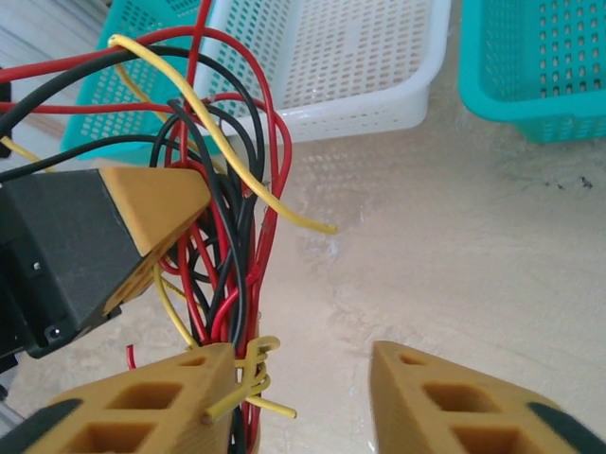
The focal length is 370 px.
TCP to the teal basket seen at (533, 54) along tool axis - 29.7 cm
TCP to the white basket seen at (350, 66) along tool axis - 40.2 cm
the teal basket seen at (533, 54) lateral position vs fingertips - 20.3 cm right
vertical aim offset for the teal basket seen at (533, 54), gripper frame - 6.0 cm up
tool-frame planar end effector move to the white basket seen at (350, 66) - 5.3 cm right / 4.2 cm up
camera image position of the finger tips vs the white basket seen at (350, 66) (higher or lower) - lower
